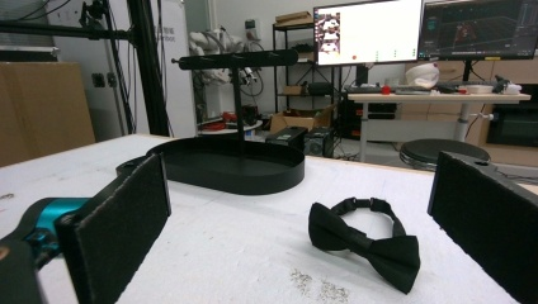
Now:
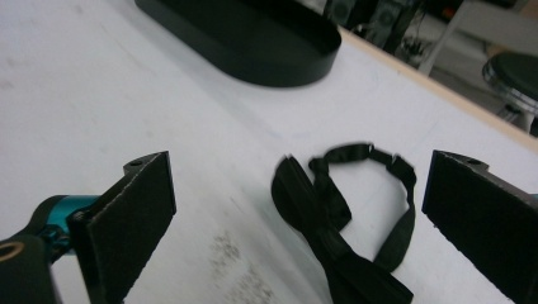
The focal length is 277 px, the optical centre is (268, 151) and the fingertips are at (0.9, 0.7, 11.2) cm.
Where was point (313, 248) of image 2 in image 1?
[353, 249]
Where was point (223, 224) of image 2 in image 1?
[291, 266]
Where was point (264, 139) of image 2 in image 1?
[287, 219]
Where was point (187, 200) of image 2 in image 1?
[260, 262]
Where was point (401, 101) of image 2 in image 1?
[357, 176]
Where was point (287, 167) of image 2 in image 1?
[316, 212]
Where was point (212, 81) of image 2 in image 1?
[233, 200]
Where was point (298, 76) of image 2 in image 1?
[286, 180]
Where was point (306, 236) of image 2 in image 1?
[345, 246]
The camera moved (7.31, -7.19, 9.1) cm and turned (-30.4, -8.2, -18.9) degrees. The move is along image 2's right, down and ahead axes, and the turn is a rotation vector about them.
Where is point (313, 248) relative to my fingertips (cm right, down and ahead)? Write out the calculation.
Same point in image 1: (353, 249)
Lens distortion: small
With the camera's turn undone = (353, 249) rotated by (30.4, 8.2, 18.9) degrees = (379, 129)
Shift in y = 129 − 248 = -119 px
Pixels from centre = 129 − 151 = -22 px
Depth = (focal length × move down − pixels from centre × move ahead) / shift = (277 × (-7.19) − (-22) × 9.1) / (-119) = (-1991.63 − (-200.2)) / (-119) = -1791.43 / (-119) = 15.1 cm
Right of the camera = (x − centre x) × depth / focal length = (313 − 268) × 15.1 / 277 = 2.5 cm
Down from the camera = (y − centre y) × depth / focal length = (248 − 151) × 15.1 / 277 = 5.3 cm
From the fingertips = (right, down, depth) − fingertips = (2.5, 5.3, 15.1) − (0.9, 0.7, 11.2) = (1.6, 4.6, 3.9) cm
Is that point where the fingertips would close? no
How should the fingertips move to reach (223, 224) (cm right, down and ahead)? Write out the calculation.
Same point in image 1: (291, 266)
Lens distortion: small
With the camera's turn undone = (291, 266) rotated by (30.4, 8.2, 18.9) degrees = (316, 123)
Shift in y = 123 − 224 = -101 px
Pixels from centre = 123 − 151 = -28 px
Depth = (focal length × move down − pixels from centre × move ahead) / shift = (277 × (-7.19) − (-28) × 9.1) / (-101) = (-1991.63 − (-254.8)) / (-101) = -1736.83 / (-101) = 17.2 cm
Right of the camera = (x − centre x) × depth / focal length = (223 − 268) × 17.2 / 277 = -2.8 cm
Down from the camera = (y − centre y) × depth / focal length = (224 − 151) × 17.2 / 277 = 4.5 cm
From the fingertips = (right, down, depth) − fingertips = (-2.8, 4.5, 17.2) − (0.9, 0.7, 11.2) = (-3.7, 3.8, 6.0) cm
Is that point where the fingertips would close? no
